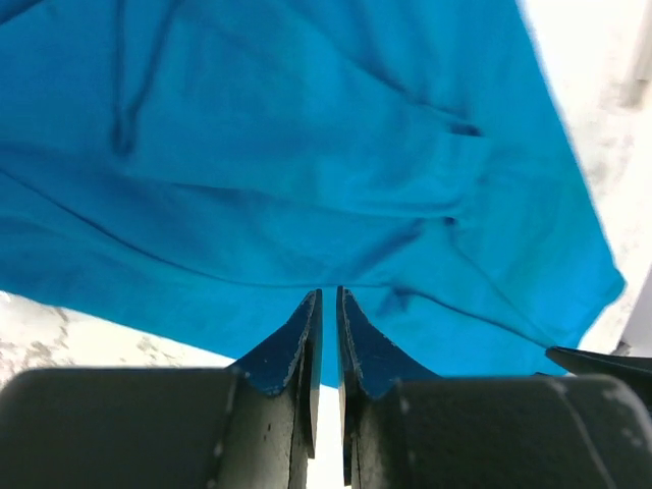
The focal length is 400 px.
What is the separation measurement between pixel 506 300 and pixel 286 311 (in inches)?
8.84

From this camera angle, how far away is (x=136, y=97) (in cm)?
13.0

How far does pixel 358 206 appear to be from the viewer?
7.10 inches

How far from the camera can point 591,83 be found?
0.283 m

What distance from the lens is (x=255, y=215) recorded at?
169 mm

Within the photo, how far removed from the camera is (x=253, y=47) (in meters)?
0.139

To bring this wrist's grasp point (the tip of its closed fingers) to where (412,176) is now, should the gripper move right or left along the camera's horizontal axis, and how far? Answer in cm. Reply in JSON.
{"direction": "right", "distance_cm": 3.8}

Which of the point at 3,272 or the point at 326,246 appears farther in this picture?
the point at 326,246

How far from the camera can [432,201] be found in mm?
199

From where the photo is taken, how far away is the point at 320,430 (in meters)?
0.277

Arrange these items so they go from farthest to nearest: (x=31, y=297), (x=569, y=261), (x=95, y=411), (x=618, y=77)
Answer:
(x=569, y=261) > (x=618, y=77) > (x=31, y=297) > (x=95, y=411)

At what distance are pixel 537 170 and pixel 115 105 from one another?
10.59 inches

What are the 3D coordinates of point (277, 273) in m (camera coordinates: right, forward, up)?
(-0.026, 0.190, -0.013)

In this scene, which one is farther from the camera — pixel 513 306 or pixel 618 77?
pixel 513 306

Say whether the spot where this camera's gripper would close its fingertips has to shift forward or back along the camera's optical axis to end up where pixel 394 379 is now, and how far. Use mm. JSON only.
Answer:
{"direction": "back", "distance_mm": 78}

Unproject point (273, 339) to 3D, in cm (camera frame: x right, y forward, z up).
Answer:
(-1.4, 9.5, -2.2)

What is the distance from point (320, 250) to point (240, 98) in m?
0.084

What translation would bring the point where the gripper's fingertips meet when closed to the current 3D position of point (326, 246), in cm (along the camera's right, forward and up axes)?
(-0.1, 5.3, 1.9)

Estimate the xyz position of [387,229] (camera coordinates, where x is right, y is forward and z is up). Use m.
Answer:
(0.031, 0.222, 0.009)

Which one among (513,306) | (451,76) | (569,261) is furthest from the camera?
(569,261)

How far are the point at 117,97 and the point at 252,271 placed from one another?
87 millimetres

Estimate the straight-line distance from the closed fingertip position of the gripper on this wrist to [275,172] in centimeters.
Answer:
5.3

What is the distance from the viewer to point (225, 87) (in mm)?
141

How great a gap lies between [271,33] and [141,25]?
4.2 cm

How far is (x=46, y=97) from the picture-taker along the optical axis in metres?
0.117

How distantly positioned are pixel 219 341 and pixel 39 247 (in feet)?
0.281
